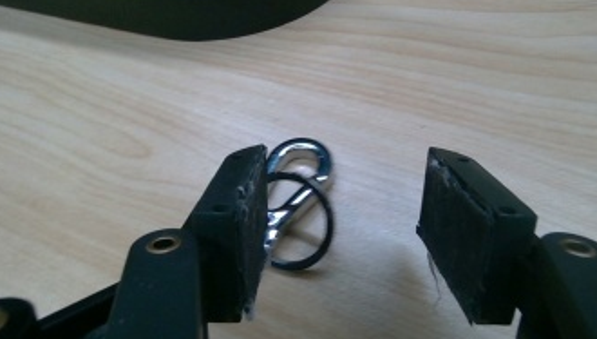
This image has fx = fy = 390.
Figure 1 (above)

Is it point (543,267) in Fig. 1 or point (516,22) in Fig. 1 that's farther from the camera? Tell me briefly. That would be point (516,22) in Fig. 1.
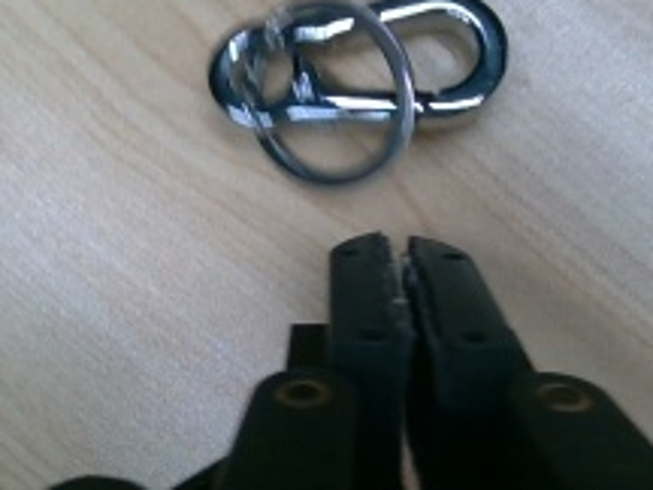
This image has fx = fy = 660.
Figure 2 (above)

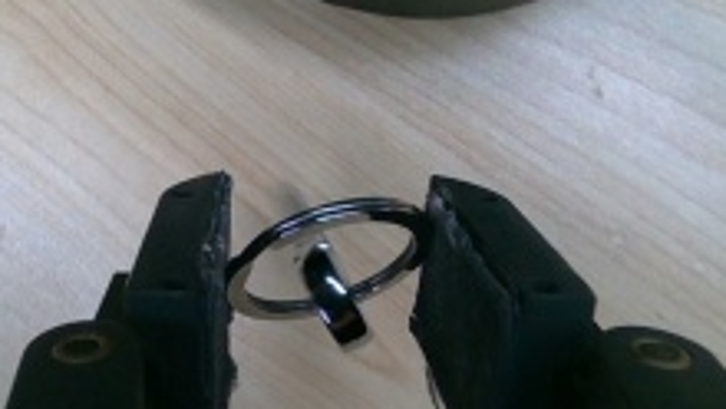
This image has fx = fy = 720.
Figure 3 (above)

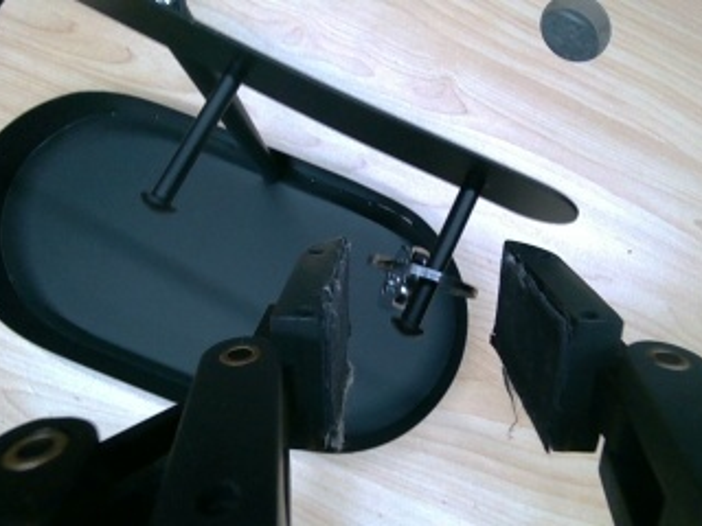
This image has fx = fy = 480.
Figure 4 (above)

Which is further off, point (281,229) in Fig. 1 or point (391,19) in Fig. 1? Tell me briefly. It's point (391,19) in Fig. 1.
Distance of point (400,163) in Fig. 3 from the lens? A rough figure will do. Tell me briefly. 7 inches, roughly.
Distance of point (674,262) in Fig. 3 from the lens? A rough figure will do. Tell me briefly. That's 7 inches.
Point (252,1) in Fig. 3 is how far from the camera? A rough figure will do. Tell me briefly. Approximately 7 inches.
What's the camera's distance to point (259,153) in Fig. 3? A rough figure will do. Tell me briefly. Estimated at 7 inches.
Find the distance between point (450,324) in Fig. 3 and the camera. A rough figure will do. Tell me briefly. It's 4 inches away.
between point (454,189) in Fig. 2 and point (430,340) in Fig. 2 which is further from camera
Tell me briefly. Point (454,189) in Fig. 2 lies farther out.
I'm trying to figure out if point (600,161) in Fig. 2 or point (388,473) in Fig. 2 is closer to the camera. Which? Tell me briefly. Going with point (388,473) in Fig. 2.
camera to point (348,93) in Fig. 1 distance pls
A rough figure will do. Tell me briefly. It's 6 inches away.
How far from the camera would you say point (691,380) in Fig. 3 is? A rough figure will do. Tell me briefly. Close to 3 inches.
